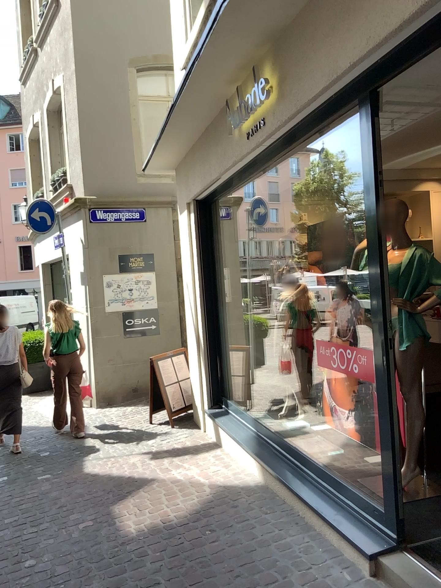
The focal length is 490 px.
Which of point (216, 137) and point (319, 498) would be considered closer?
point (319, 498)

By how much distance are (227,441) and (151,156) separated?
2825 millimetres

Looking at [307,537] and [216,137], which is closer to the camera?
[307,537]

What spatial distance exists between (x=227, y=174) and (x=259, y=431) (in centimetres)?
215

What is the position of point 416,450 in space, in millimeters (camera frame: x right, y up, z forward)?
(1185, -963, 2992)

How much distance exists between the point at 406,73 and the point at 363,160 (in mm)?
413

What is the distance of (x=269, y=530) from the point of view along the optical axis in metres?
2.88

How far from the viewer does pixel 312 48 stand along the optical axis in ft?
7.91

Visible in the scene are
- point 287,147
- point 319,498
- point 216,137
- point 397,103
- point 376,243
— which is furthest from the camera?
point 216,137

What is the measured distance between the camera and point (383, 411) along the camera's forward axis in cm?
237

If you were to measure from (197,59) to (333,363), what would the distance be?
1998 mm

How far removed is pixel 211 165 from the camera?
14.2 ft

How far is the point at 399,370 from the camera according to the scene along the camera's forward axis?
2926mm

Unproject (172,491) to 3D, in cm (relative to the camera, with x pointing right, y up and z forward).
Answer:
(-37, -149, 366)

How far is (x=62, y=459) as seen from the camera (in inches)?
191

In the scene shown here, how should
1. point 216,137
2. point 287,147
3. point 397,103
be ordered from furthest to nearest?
point 216,137, point 287,147, point 397,103

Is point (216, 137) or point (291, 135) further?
point (216, 137)

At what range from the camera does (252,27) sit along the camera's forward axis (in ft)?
8.71

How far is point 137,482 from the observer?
13.0 feet

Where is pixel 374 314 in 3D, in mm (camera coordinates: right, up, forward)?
(740, -108, 2373)

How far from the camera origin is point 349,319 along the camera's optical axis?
11.4 feet

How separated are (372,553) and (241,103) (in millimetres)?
2765

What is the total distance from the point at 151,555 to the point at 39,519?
3.76ft
